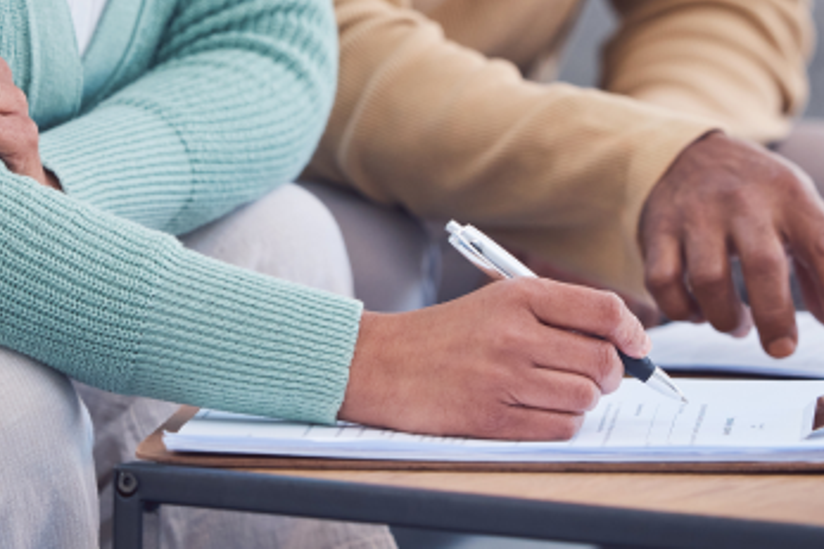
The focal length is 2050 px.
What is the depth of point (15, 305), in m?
0.896
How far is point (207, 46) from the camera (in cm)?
119.1
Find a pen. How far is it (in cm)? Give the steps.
Position in the image: (518, 269)
Opposite edges: (449, 226), (687, 400)
Apparent size = sqrt((687 - 449)^2 + (400 - 226)^2) = 295 px
True size: about 13.2 cm
Distance = focal length * true size / apparent size = 2050 * 13.2 / 295 = 91.7 cm
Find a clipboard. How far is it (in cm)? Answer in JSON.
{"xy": [264, 462], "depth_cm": 85.5}
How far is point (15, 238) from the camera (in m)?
0.899
